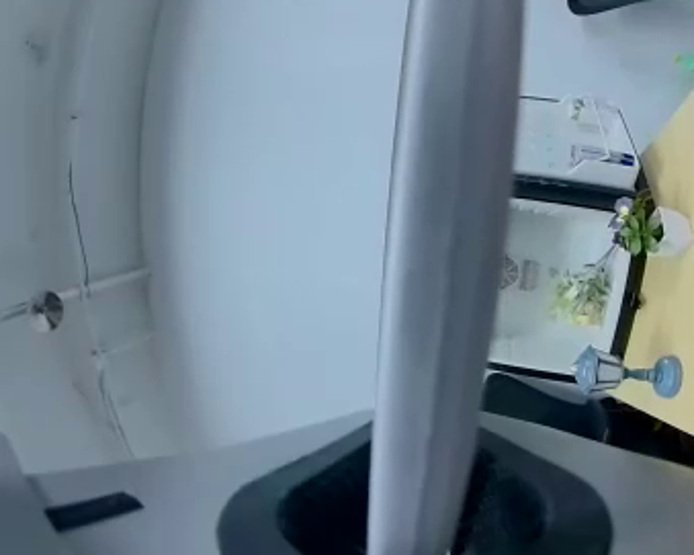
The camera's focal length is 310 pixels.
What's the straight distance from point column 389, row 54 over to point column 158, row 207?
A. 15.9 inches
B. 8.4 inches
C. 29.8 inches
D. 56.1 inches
D
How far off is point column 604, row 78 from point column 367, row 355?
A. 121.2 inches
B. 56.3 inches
B
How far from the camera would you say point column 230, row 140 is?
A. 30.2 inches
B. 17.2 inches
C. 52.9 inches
C
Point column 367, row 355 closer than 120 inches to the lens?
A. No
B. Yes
B
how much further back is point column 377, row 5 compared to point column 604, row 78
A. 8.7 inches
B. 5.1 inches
A
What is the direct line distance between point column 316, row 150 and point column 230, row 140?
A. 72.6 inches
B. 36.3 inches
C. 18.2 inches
C
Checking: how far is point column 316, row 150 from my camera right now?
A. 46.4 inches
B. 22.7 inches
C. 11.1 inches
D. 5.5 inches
A
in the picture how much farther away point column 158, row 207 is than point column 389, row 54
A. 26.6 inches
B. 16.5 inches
A
